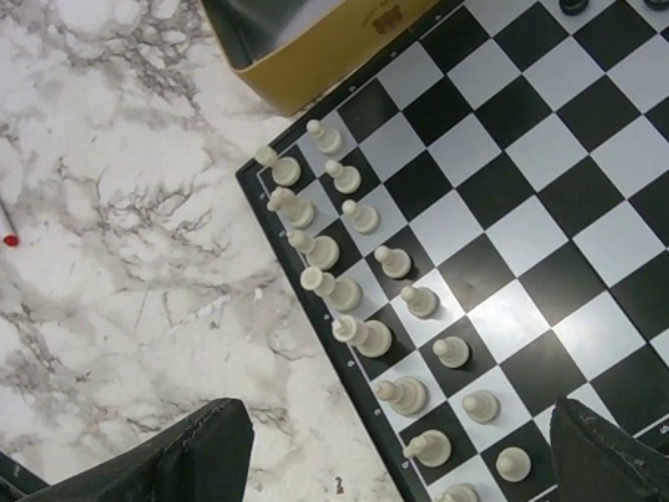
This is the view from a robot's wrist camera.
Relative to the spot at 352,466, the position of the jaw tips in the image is higher.
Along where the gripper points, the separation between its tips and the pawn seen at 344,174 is 22.6 cm.
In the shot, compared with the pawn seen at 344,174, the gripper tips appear lower.
